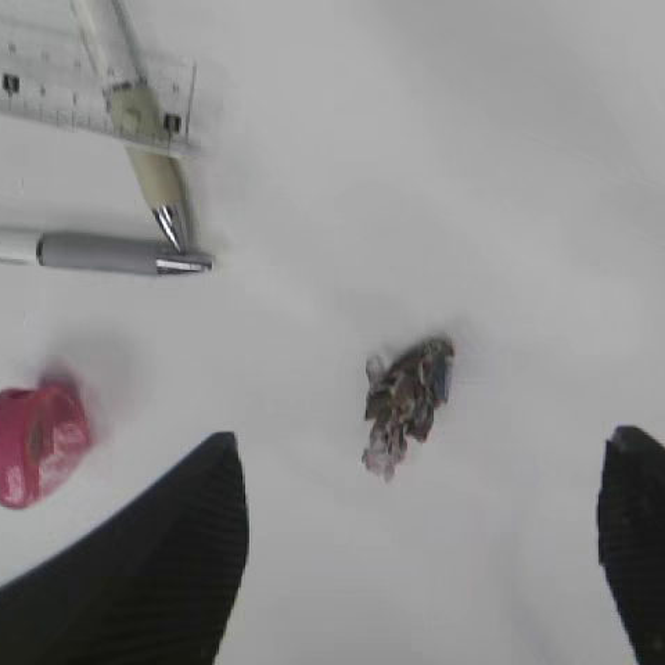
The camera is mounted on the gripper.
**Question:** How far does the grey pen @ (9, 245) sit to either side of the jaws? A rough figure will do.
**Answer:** 14 cm left to line up with the grey pen @ (9, 245).

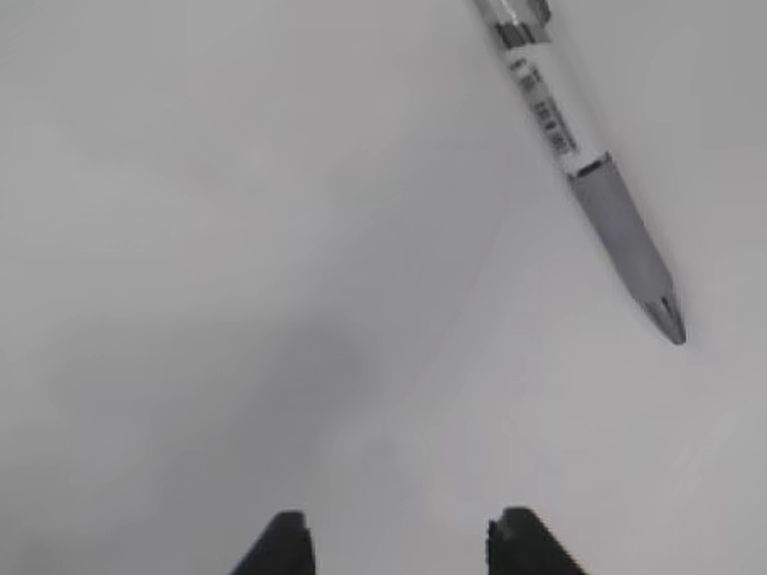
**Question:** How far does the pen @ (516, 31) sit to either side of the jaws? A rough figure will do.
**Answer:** 3 cm right to line up with the pen @ (516, 31).

